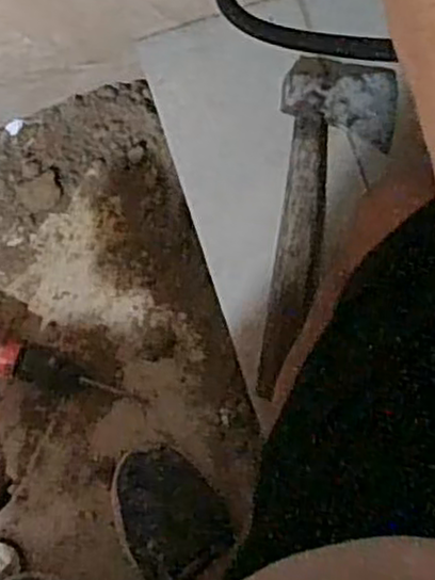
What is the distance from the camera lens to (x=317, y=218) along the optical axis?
2.322 ft

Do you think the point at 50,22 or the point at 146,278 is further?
the point at 146,278

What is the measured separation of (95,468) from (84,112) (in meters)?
0.395

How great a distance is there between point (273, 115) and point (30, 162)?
287 mm

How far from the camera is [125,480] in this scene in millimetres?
785

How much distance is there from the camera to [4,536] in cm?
80.0

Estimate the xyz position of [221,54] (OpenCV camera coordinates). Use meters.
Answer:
(0.004, -0.232, 0.727)

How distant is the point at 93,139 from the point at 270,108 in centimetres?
21.8

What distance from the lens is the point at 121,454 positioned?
0.812 meters

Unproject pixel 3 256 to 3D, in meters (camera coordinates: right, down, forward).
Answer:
(-0.242, -0.038, 0.830)

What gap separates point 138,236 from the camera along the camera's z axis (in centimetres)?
82.8

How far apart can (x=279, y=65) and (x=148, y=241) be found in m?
0.237

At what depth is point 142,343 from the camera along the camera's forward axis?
82.3 cm

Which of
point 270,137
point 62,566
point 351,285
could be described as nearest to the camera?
point 351,285

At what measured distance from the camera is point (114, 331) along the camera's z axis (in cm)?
82.3

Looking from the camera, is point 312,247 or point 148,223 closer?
point 312,247

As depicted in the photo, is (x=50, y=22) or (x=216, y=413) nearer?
(x=50, y=22)

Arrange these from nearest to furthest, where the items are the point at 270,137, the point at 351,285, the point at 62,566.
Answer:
the point at 351,285
the point at 270,137
the point at 62,566

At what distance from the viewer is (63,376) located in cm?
82.3

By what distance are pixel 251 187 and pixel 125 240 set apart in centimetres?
18.6

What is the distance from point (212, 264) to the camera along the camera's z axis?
27.78 inches

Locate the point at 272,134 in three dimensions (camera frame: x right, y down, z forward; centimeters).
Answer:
(5.3, -14.9, 71.5)

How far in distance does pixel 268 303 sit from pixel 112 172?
10.14 inches
